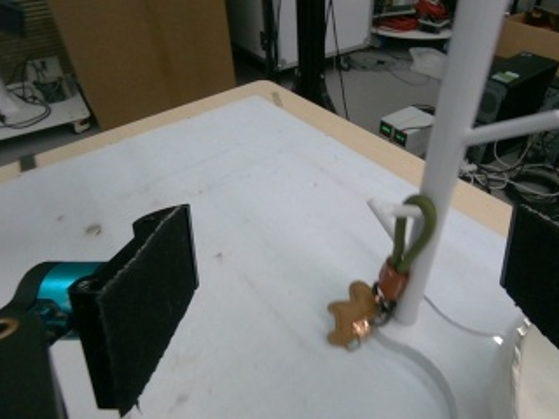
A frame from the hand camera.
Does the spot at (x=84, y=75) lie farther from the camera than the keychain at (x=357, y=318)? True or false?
true
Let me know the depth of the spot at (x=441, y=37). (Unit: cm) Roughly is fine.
250
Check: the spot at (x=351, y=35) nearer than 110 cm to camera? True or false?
false
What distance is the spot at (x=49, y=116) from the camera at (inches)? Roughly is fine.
75
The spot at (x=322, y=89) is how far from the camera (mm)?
1577
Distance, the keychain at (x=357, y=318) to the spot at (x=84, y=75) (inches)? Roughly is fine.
72
